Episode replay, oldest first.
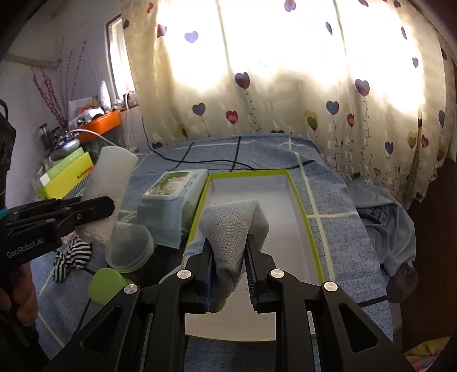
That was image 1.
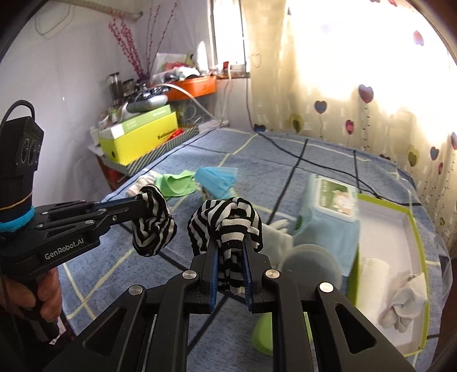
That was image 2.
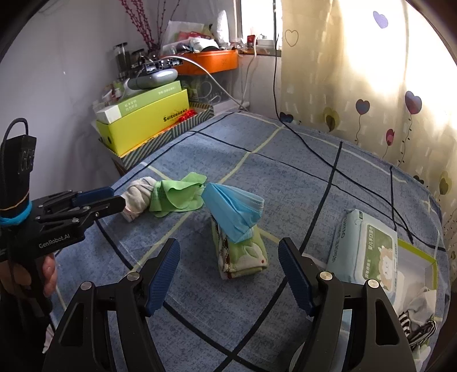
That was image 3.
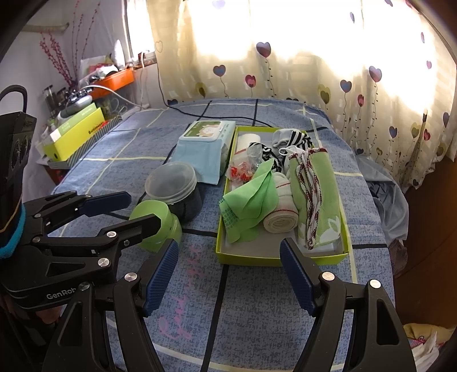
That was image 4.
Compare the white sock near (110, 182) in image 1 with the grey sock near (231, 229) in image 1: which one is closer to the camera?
the grey sock
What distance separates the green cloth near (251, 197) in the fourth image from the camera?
201 mm
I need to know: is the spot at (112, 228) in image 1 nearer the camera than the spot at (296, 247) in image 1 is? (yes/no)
yes
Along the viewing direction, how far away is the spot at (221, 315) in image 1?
160 mm
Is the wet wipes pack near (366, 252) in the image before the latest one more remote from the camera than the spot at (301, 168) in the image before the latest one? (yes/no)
no
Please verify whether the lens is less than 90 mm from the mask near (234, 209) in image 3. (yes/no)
no
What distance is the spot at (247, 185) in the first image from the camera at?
342 mm
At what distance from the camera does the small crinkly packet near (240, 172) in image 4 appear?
249 mm
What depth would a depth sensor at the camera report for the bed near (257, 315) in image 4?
151 mm
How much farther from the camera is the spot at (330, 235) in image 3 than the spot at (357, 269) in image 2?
64 mm
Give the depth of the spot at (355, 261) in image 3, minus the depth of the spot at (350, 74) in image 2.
-222 mm
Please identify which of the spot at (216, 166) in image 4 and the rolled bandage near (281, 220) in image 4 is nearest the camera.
the rolled bandage near (281, 220) in image 4
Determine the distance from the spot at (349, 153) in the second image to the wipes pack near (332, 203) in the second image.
359 mm
